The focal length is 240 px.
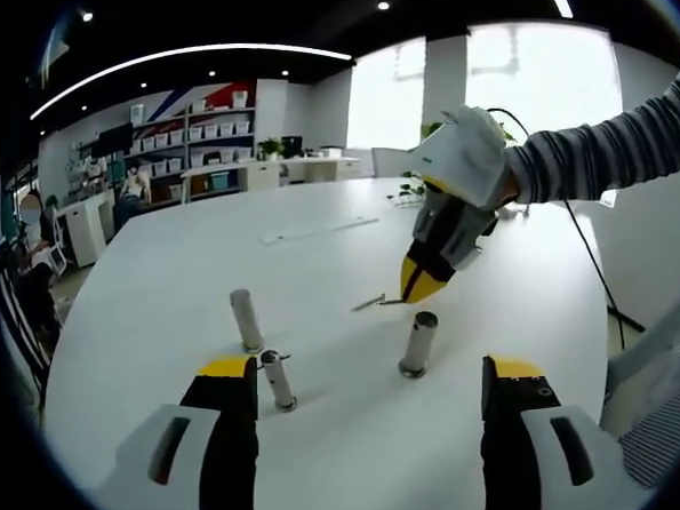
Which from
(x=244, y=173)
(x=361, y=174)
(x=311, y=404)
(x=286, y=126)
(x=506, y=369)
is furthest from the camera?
(x=286, y=126)

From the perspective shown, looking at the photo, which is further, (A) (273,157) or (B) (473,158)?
(A) (273,157)

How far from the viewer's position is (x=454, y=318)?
0.266 m

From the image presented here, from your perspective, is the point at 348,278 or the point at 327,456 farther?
the point at 348,278

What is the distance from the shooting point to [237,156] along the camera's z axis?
172.95 inches

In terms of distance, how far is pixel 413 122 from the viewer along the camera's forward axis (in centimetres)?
294.9

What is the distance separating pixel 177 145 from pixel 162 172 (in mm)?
601

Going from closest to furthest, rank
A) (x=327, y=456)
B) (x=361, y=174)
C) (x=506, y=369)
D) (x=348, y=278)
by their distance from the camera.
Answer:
1. (x=506, y=369)
2. (x=327, y=456)
3. (x=348, y=278)
4. (x=361, y=174)

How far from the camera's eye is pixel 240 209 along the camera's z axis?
0.700 m

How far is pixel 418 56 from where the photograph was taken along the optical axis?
2.487m

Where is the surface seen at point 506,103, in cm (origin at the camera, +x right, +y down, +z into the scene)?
(169.7, -160.7, 171.2)

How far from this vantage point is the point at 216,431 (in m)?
0.054

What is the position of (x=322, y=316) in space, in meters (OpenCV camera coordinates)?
(-0.021, 0.071, 0.275)

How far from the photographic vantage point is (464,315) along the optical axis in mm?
270

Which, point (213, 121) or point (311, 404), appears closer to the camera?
point (311, 404)

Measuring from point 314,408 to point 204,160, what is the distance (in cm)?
524.8

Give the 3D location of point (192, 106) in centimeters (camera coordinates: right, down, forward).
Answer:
(-312.7, -299.0, 361.0)

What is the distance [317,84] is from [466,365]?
20.453ft

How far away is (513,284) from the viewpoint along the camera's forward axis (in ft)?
1.079

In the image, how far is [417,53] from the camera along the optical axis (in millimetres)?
2481

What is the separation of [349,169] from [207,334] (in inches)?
133.13

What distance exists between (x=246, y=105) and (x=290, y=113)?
1113 millimetres

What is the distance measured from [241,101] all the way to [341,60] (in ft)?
7.276
